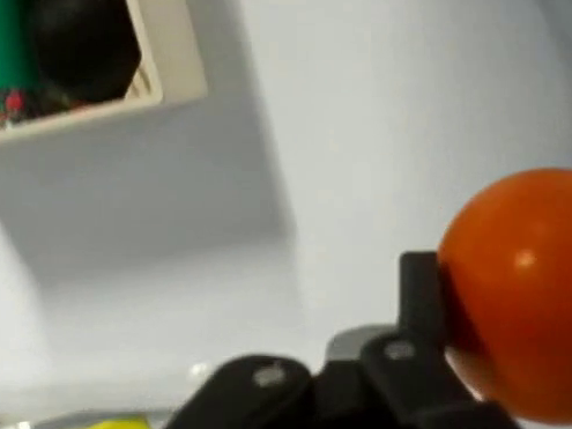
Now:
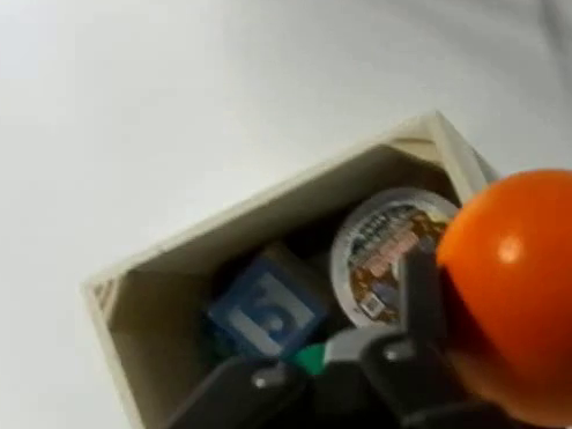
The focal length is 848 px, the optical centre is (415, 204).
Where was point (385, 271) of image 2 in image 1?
out of view
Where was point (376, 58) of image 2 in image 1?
out of view
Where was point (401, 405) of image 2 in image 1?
on the gripper
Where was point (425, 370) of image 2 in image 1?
on the gripper
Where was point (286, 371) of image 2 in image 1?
on the gripper
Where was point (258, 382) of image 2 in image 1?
on the gripper
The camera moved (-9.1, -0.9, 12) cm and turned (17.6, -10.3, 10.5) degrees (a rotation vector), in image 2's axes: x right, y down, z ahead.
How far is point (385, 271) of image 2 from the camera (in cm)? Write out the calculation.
In image 1: out of view, so can't triangulate
Depth ≈ 26.4 cm
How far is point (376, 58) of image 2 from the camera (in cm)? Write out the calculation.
In image 1: out of view, so can't triangulate
Depth ≈ 32.7 cm
